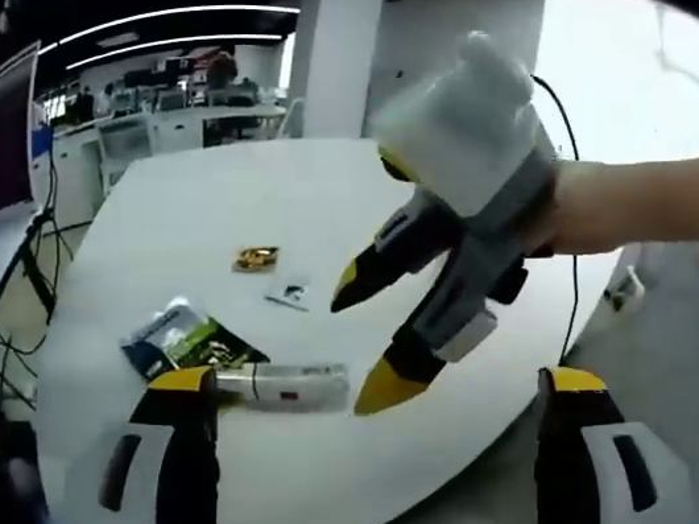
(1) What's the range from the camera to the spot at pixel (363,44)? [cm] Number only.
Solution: 236.5
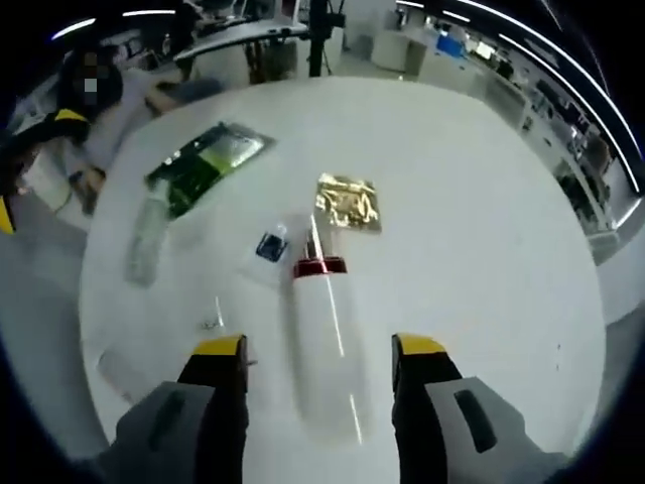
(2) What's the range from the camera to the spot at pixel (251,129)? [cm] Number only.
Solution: 26.7
